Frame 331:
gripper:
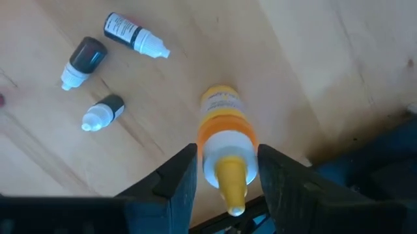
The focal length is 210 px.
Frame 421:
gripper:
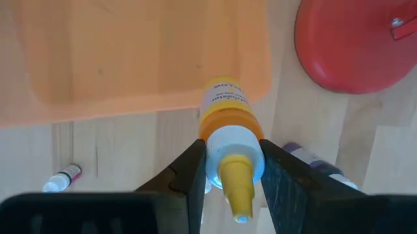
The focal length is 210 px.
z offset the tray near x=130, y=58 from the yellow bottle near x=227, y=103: 10.8 centimeters
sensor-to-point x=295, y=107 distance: 26.0 centimeters
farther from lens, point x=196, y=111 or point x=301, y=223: point x=196, y=111
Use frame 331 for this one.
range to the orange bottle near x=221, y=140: 10.2 centimeters
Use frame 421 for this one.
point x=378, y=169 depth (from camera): 28.8 centimeters
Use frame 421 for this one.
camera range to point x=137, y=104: 24.1 centimeters
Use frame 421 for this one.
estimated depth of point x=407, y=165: 29.0 centimeters
